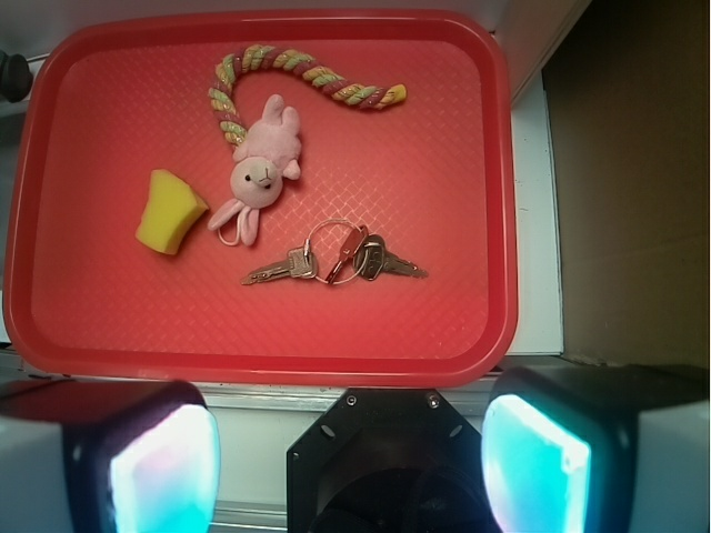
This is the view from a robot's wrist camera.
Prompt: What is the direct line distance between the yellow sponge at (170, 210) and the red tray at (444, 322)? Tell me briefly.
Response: It's about 25.7 cm.

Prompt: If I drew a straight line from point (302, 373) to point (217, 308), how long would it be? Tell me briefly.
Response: I get 9.5 cm.

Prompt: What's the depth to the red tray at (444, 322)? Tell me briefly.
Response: The camera is 32.0 cm from the red tray at (444, 322).

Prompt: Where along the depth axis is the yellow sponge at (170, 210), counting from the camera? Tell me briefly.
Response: 31.2 cm or so.

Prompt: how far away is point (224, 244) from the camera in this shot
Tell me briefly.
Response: Estimated at 32.6 cm.

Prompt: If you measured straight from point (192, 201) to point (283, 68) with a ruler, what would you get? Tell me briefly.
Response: My estimate is 15.1 cm.

